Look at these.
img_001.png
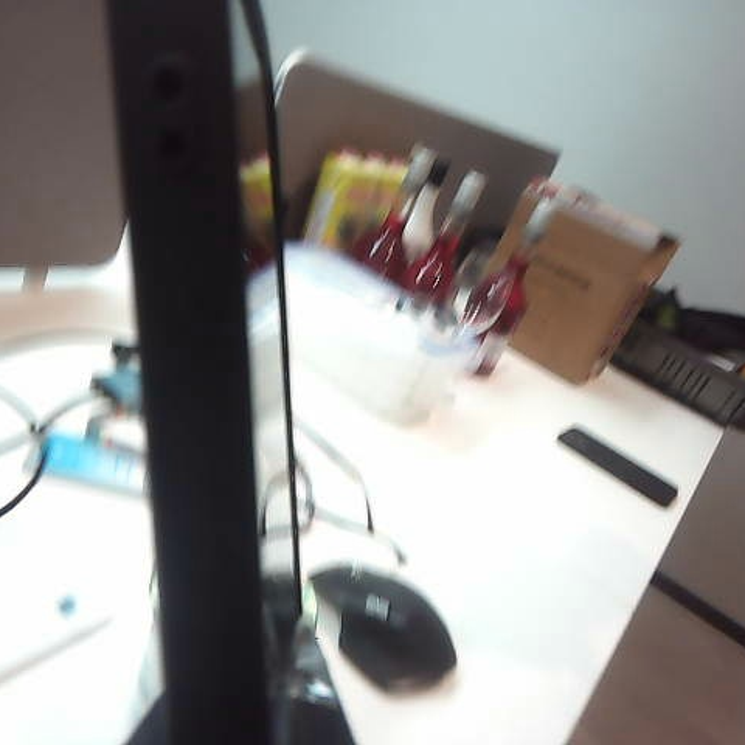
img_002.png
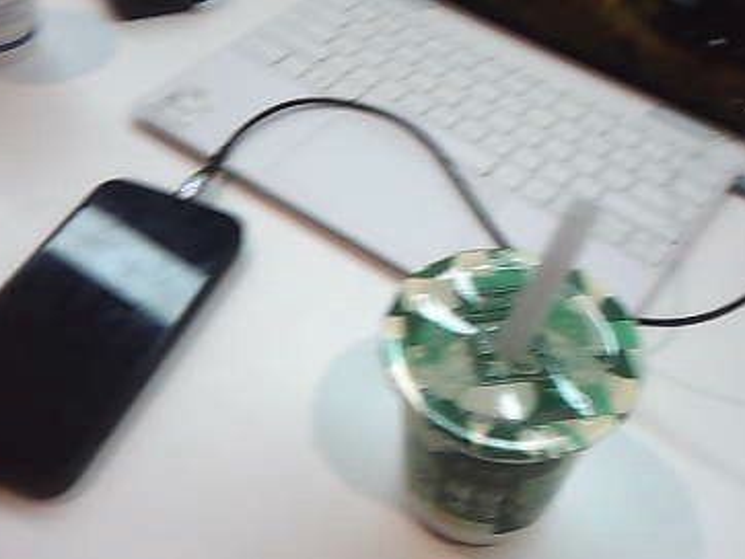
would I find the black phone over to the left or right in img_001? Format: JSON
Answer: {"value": "right"}
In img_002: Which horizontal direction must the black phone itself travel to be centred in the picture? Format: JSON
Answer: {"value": "right"}
